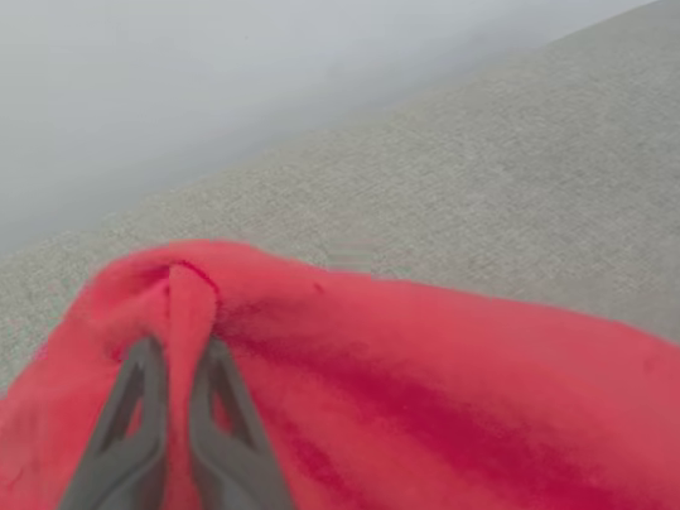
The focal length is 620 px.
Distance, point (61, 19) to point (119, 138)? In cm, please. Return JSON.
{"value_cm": 9.7}
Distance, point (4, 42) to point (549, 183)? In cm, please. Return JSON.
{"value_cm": 31.1}
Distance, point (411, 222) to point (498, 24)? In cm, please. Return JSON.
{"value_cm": 34.6}
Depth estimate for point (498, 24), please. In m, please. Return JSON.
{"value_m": 0.591}
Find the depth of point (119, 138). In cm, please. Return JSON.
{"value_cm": 42.7}
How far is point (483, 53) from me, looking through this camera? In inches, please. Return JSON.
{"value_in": 23.8}
